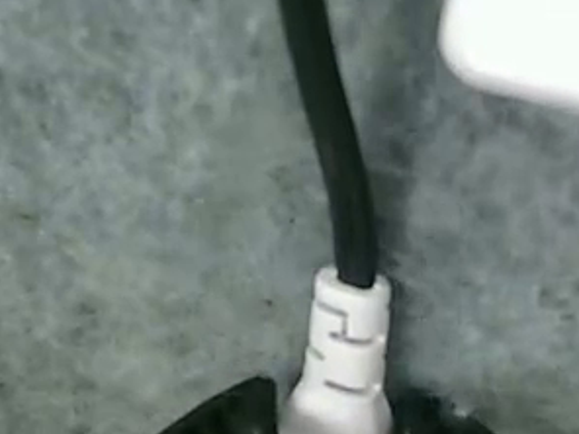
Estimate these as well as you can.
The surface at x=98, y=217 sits 12.6 centimetres from the camera.
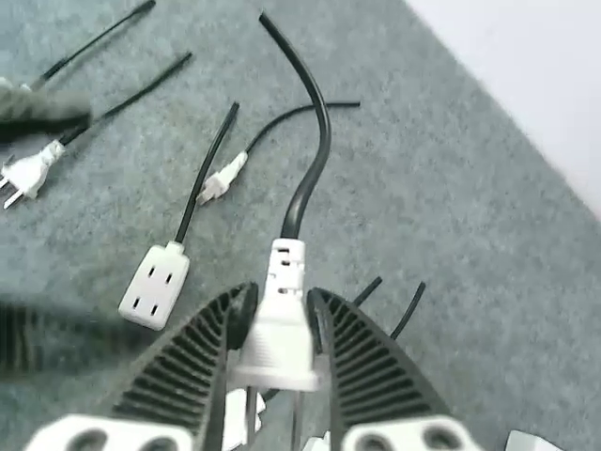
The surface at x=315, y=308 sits 11.8 centimetres from the camera.
